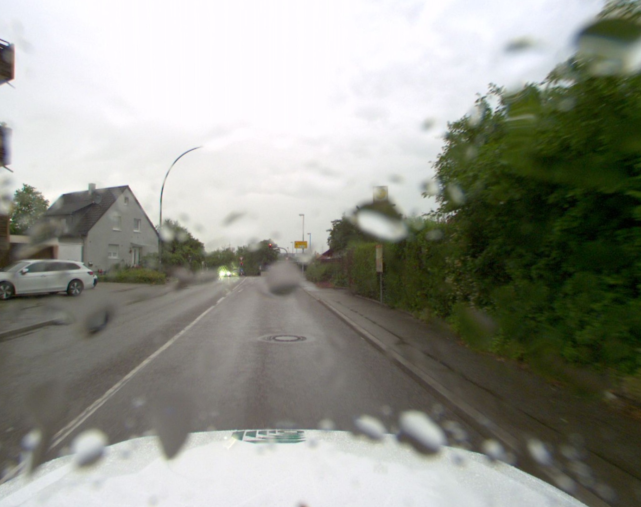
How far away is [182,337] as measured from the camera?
869cm

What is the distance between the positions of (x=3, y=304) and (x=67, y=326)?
4897 millimetres

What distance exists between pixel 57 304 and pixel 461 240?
13311 millimetres

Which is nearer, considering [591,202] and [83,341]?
[591,202]

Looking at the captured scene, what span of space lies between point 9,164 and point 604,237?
15132 millimetres

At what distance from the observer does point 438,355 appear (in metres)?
6.92

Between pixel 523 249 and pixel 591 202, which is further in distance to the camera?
pixel 523 249

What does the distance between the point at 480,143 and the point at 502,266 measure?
184 cm

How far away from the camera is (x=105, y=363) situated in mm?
6395

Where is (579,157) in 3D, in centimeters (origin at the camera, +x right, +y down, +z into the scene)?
(264, -98, 513)

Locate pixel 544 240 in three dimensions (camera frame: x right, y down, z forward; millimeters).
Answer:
(2681, -147, 5965)

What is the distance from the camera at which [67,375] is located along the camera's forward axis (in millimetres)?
5721

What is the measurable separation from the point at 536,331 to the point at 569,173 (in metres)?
2.03

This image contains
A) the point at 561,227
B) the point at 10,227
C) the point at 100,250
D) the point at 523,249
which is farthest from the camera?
the point at 100,250

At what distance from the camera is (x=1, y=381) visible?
542 cm

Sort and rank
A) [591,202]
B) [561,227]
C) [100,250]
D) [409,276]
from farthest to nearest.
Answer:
[100,250], [409,276], [561,227], [591,202]

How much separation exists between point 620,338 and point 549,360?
40.2 inches

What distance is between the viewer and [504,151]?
5.72 meters

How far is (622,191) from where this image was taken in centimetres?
441

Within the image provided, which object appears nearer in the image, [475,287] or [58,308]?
[475,287]

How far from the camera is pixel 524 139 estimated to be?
5.75 m

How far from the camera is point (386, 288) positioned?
552 inches

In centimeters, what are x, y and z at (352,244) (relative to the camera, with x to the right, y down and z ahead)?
(124, -37, 2027)
